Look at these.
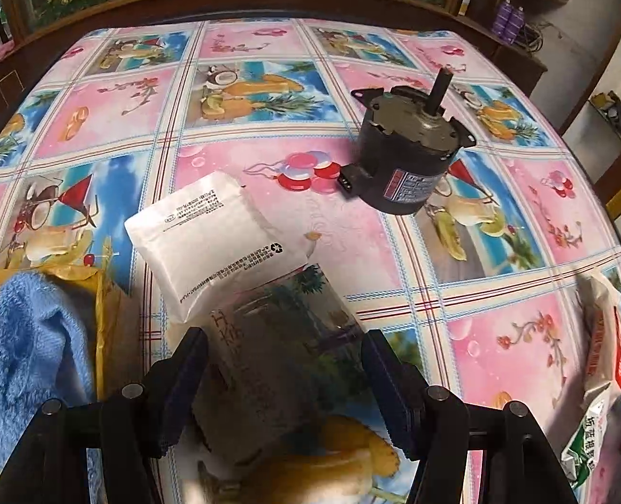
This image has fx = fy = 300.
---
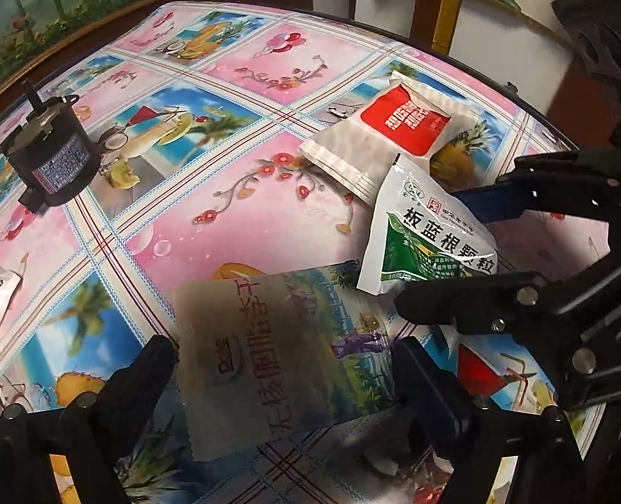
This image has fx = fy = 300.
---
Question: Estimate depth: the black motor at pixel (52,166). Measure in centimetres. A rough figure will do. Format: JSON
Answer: {"answer_cm": 13}

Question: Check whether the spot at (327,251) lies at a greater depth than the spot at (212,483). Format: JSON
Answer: {"answer": true}

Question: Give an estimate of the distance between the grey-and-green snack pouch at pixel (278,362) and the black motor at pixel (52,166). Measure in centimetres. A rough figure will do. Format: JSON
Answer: {"answer_cm": 18}

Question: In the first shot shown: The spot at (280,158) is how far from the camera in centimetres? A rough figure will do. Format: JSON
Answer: {"answer_cm": 19}

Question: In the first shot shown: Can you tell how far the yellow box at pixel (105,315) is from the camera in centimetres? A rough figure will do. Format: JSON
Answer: {"answer_cm": 9}

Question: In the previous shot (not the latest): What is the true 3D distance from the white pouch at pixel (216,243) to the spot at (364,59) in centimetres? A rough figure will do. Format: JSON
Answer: {"answer_cm": 31}

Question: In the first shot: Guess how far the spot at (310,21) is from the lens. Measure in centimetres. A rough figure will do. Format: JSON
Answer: {"answer_cm": 36}

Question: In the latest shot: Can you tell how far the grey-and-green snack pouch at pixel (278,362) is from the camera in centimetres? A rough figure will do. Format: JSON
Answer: {"answer_cm": 11}

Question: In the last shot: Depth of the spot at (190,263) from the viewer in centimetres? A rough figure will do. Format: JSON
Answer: {"answer_cm": 13}

